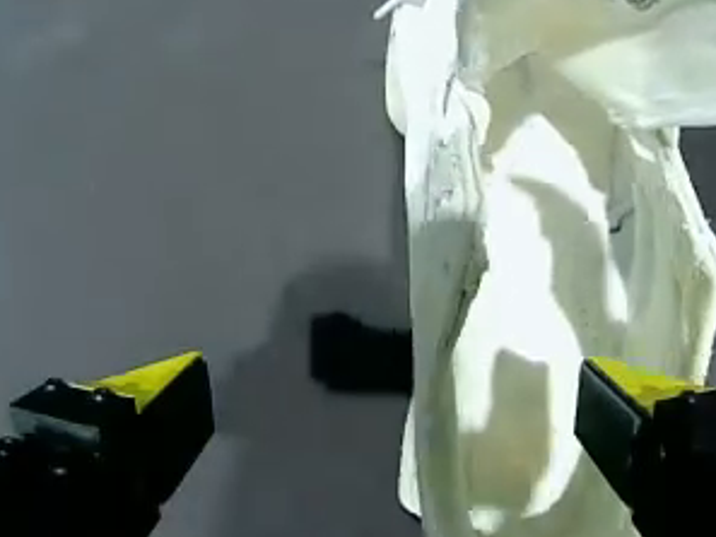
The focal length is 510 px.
Q1. In this picture, how far from the camera is point (276,290)?
(1) 22.5 centimeters
(2) 40.1 centimeters
A1. 1

Q2. Point (599,181) or point (34,234): which one is farther away from the camera?
(1) point (599,181)
(2) point (34,234)
A2. 2

Q3. please estimate depth for point (42,335)
(1) 14.2 centimeters
(2) 24.9 centimeters
A3. 2

Q4. how far apart point (34,234) and point (227,42)
(1) 25.6 centimeters
(2) 69.0 centimeters
(3) 15.6 centimeters
(4) 42.0 centimeters
A4. 3

Q5. in the picture how much farther away point (138,56) is than point (702,138)
(1) 5.0 centimeters
(2) 2.9 centimeters
(3) 15.1 centimeters
(4) 8.7 centimeters
A5. 1

Q6. I want to know how far point (227,42) is from the camera.
(1) 98.0 centimeters
(2) 23.3 centimeters
(3) 200.7 centimeters
(4) 47.8 centimeters
A6. 2

